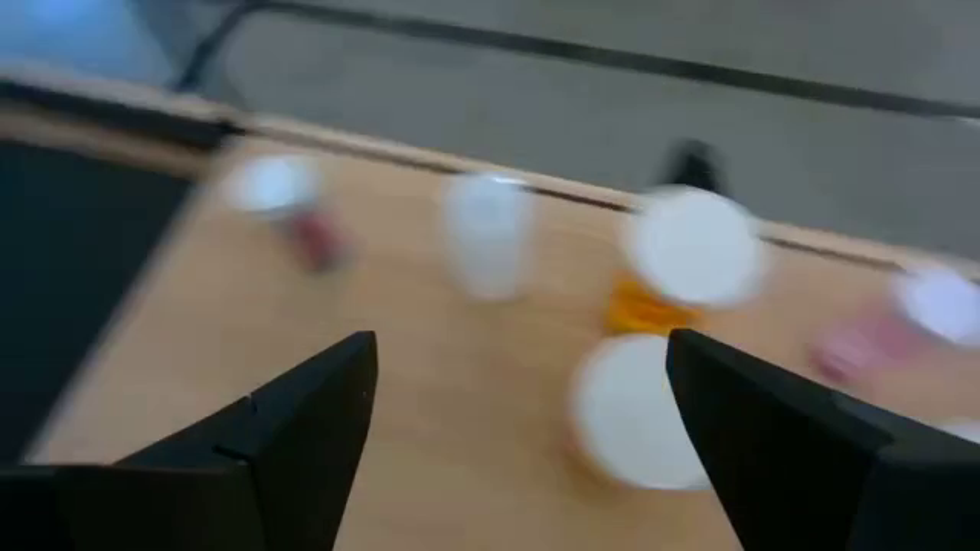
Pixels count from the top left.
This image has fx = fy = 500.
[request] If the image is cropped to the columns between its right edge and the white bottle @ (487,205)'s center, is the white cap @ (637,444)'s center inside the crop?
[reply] yes
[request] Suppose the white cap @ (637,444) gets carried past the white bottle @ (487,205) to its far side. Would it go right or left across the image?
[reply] left
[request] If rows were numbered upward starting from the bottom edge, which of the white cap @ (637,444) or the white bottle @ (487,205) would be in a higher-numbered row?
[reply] the white bottle
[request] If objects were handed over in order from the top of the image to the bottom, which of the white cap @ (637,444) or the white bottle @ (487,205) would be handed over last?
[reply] the white cap
